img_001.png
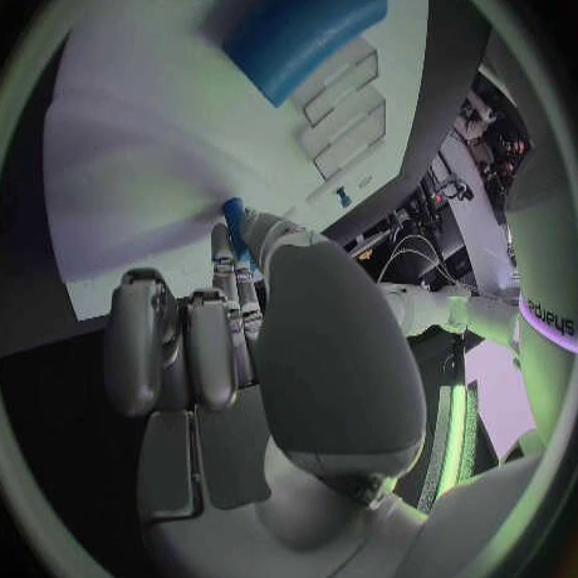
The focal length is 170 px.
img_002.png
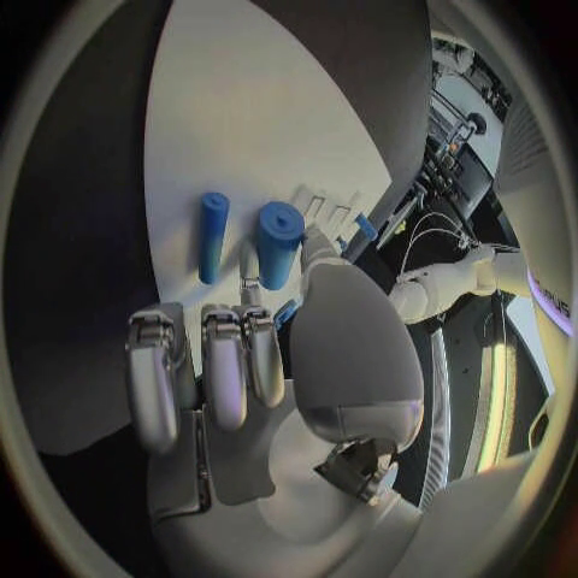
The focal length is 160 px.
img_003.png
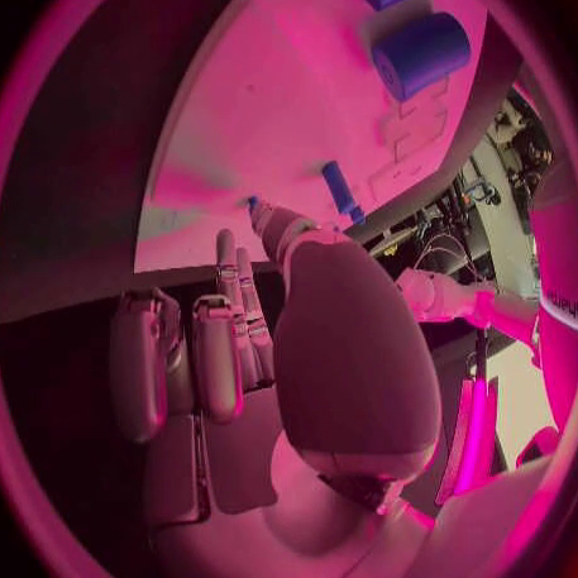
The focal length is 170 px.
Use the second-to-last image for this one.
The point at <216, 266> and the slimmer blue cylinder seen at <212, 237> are 21 millimetres apart.
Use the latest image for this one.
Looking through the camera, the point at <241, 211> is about 164 millimetres away.
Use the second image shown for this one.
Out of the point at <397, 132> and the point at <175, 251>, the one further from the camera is the point at <397, 132>.
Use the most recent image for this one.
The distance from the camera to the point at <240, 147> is 98 millimetres.
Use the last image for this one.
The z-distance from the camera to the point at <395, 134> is 115 millimetres.
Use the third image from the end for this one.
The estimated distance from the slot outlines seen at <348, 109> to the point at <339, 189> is 121 millimetres.
